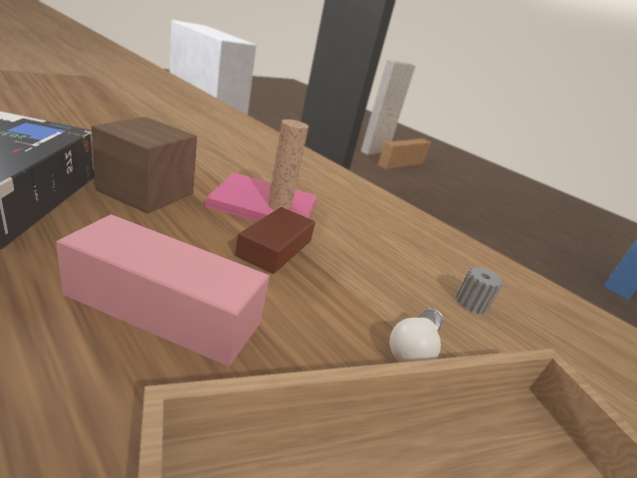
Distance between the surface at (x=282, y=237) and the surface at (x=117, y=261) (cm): 9.5
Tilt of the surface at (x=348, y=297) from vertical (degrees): 89
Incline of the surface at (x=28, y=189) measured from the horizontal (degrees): 90
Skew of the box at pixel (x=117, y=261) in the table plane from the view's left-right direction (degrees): 18
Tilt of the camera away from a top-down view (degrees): 61
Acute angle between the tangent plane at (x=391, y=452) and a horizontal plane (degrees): 0
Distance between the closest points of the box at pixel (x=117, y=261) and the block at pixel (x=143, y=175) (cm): 5.7
